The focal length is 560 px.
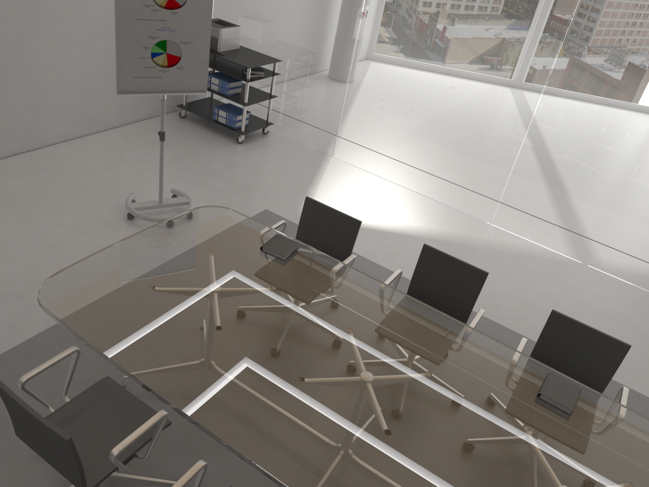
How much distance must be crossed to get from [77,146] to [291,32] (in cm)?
247

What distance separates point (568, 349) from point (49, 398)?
2.81m

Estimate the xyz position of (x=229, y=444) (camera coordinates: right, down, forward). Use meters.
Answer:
(-0.36, 0.75, 2.10)

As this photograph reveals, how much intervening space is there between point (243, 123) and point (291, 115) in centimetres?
63

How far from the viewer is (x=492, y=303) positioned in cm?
445

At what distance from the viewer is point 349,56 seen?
5.71 metres

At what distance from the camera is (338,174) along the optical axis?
594 cm

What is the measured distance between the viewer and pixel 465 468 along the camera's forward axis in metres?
2.20

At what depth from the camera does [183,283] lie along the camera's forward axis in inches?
112

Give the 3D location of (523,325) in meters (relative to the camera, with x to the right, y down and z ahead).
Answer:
(1.52, 0.62, 4.27)

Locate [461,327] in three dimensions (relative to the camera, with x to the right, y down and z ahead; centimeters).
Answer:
(72, 44, 294)

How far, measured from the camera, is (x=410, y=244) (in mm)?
4989

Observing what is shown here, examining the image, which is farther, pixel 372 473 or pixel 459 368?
pixel 459 368

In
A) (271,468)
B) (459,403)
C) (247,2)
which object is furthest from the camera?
(247,2)

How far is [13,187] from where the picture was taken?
4.63 m

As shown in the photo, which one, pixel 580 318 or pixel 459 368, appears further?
pixel 580 318

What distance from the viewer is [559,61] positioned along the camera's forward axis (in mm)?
4711

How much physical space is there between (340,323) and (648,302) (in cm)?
343

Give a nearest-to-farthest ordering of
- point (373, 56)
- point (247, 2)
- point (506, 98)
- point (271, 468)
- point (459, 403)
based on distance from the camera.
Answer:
point (271, 468), point (459, 403), point (506, 98), point (373, 56), point (247, 2)

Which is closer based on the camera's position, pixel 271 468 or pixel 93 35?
pixel 271 468

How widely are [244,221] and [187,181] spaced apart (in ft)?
6.58

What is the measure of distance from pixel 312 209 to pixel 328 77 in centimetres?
273

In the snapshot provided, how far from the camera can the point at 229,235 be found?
3.28 m
